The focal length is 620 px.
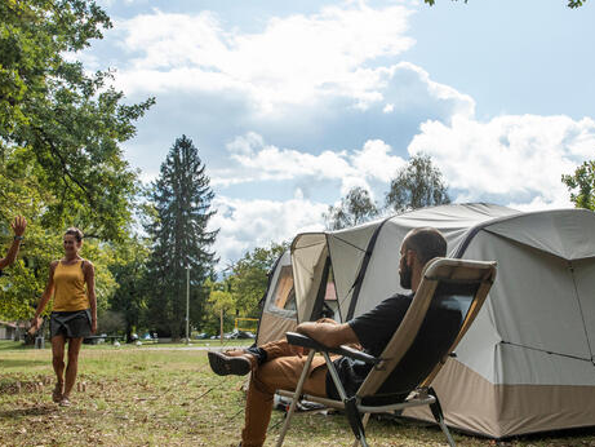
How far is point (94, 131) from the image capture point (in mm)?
10441

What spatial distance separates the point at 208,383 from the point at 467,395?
574cm

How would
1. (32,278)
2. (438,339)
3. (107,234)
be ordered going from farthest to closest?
1. (32,278)
2. (107,234)
3. (438,339)

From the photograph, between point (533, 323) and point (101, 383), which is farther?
point (101, 383)

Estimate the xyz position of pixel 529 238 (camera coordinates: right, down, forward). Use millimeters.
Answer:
(2266, 146, 5886)

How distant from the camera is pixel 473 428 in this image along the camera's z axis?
17.2ft

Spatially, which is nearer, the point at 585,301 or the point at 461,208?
the point at 585,301

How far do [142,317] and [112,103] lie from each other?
4515 centimetres

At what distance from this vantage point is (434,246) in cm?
366

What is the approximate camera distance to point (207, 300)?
175 feet

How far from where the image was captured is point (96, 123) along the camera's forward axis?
10443 mm

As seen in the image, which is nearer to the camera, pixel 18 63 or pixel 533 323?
pixel 533 323

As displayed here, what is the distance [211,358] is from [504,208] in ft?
14.8

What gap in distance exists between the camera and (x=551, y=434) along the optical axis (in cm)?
526

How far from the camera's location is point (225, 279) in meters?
54.1

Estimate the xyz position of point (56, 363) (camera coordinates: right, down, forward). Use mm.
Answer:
(-2686, 1579, 7229)

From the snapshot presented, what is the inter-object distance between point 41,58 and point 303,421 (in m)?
6.75

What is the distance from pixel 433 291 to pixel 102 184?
8.60m

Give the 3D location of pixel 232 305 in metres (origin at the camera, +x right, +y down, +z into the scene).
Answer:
(-4.63, 6.03, 46.04)

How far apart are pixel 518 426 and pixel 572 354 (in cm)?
97

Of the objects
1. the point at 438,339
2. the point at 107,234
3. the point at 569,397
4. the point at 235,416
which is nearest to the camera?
the point at 438,339

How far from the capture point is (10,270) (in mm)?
16687

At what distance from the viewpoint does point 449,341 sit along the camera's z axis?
3444 mm
